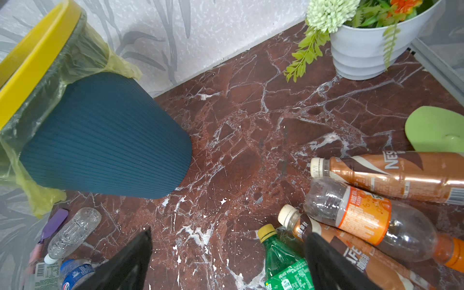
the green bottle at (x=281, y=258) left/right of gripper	Right
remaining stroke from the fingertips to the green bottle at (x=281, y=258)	84 mm
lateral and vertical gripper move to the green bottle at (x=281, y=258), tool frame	80 mm to the right; 159 mm down
